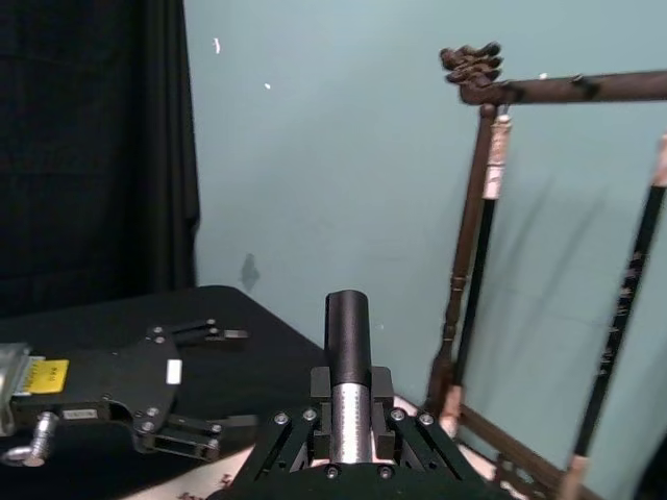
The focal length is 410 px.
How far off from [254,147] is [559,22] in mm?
477

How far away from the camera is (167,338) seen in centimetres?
32.4

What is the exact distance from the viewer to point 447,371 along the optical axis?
30.6 cm

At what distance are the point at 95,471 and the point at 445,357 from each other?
1.045 ft

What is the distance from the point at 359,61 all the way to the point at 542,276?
0.326 metres

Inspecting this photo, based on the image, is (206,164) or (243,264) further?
(206,164)

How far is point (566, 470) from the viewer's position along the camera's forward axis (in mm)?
235

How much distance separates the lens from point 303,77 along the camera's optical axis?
22.71 inches

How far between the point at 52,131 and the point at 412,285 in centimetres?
71.1

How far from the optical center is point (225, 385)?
0.496m

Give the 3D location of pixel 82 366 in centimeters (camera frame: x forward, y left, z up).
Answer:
(28.5, 17.4, -8.1)

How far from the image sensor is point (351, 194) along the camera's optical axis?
20.89 inches

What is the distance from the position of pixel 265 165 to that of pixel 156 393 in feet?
1.503

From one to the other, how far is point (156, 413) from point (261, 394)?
0.745ft

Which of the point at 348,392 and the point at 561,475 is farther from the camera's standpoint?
the point at 561,475

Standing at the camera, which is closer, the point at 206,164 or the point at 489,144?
the point at 489,144

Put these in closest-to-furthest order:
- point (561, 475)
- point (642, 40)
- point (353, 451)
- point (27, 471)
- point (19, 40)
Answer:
point (353, 451) < point (561, 475) < point (642, 40) < point (27, 471) < point (19, 40)

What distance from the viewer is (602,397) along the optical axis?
0.216m

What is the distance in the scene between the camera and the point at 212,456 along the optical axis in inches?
10.46

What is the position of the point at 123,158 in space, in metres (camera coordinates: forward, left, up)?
(0.838, 0.427, 0.188)

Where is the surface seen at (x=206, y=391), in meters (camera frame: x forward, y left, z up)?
(0.481, 0.146, -0.166)

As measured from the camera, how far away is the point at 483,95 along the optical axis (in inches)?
10.84

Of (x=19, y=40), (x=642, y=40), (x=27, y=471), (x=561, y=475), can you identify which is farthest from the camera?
(x=19, y=40)
